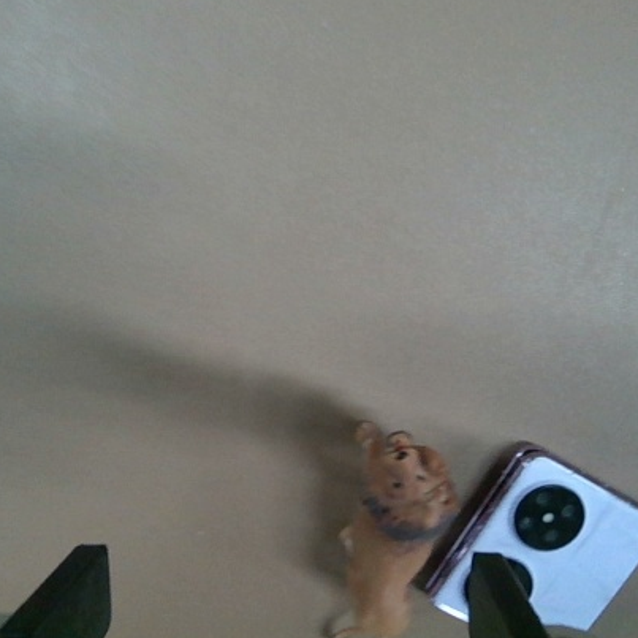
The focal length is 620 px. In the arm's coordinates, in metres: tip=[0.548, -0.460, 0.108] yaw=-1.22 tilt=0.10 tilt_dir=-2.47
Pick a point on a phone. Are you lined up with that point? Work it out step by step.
Phone: at (572, 539)
Going straight down, the gripper lands at: (298, 454)
Gap right in the image ≈ 0.117 m
Gap up in the image ≈ -0.035 m
Image right, in the arm's axes = (cos(yaw), sin(yaw)) = (cos(-1.22), sin(-1.22)) = (0.344, -0.939)
Image up, in the arm's axes = (-sin(yaw), cos(yaw)) = (0.939, 0.344)
Move = gap right × image right + gap up × image up = 0.117 × (0.344, -0.939) + (-0.035) × (0.939, 0.344) = (0.007, -0.122) m
Target = tip + move = (0.548, -0.460) + (0.007, -0.122) = (0.555, -0.582) m
Length of the move = √(0.007² + (-0.122)²) = 0.122 m
Lined up (within 0.02 m)? 0.122 ≥ 0.02, so no
